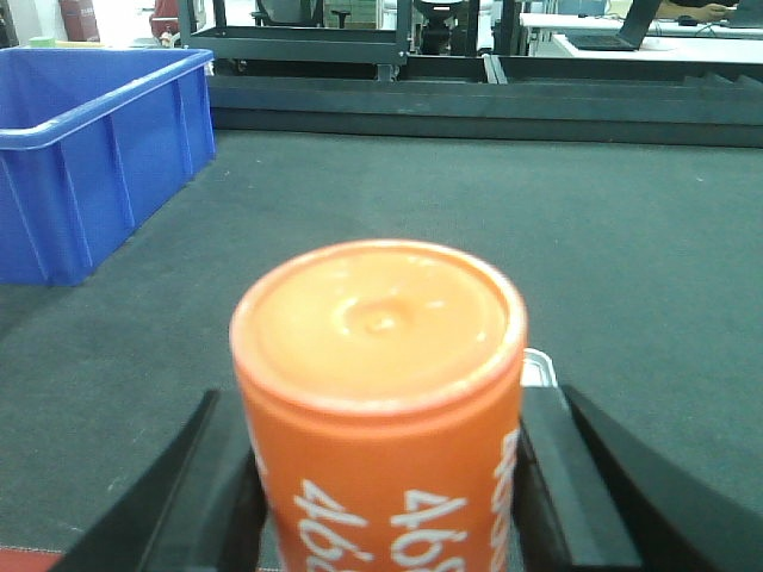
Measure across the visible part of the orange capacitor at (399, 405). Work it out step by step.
Actual size ≈ 3.9 cm
Opposite edges: (244, 405), (520, 405)
Size in pixels = 520 - 244 = 276 px
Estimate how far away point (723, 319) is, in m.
0.582
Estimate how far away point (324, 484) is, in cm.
7.9
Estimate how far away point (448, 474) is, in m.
0.079
